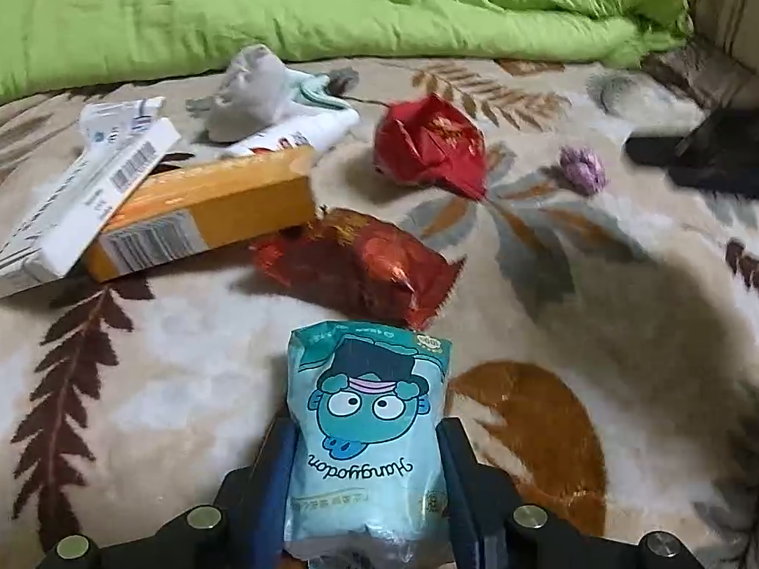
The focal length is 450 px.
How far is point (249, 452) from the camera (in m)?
0.13
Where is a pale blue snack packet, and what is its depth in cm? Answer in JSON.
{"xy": [368, 499], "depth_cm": 9.2}
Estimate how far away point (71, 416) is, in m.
0.12
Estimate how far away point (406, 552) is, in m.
0.09
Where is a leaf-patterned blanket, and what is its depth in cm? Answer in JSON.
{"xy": [645, 340], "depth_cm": 17.6}
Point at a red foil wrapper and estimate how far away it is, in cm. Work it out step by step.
Location: (352, 261)
Edge pixels: (275, 234), (445, 297)
Size in the image = √((445 - 275)² + (297 - 234)²) = 181 px
True size ≈ 6.8 cm
Distance = focal length × true size / size in the image = 450 × 6.8 / 181 = 16.9 cm
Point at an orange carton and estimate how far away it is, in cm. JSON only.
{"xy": [201, 208], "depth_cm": 15.6}
